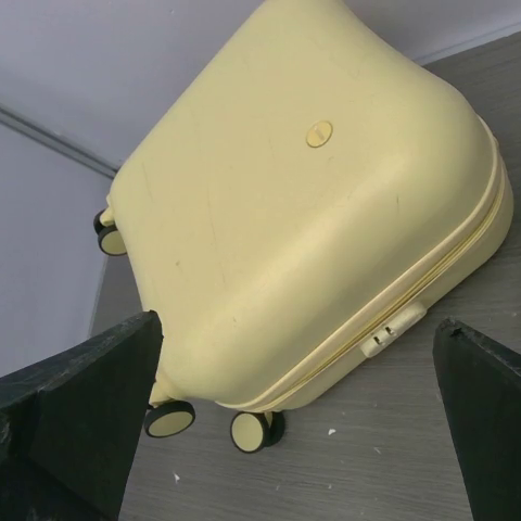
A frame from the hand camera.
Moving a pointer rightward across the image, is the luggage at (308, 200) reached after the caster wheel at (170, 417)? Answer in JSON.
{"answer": "yes"}
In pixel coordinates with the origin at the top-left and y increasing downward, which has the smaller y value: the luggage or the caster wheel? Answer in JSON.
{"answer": "the luggage"}
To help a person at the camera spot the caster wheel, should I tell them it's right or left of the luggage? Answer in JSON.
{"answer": "left"}
